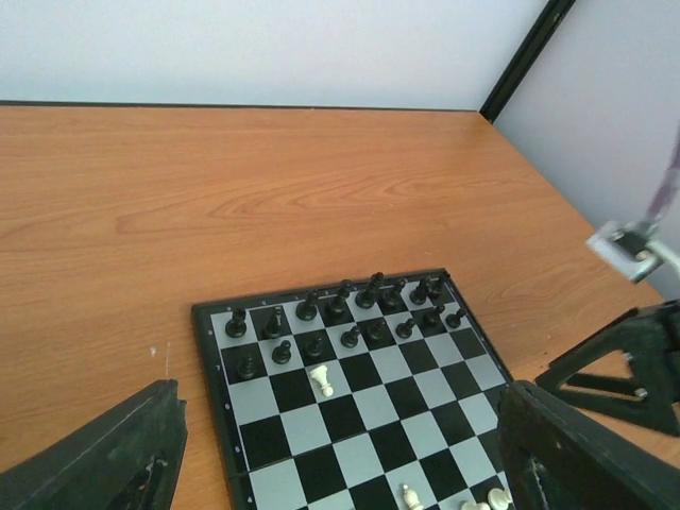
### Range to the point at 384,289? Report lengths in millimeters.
That's 430 millimeters.

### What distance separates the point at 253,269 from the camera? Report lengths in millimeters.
Estimated at 417 millimeters.

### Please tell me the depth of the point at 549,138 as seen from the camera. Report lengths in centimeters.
Roughly 79.5 centimeters from the viewpoint.

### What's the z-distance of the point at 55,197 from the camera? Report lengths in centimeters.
About 40.1 centimeters from the camera.

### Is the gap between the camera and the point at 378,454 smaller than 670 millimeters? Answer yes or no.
Yes.

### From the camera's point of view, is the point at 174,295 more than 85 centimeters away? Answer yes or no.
No.

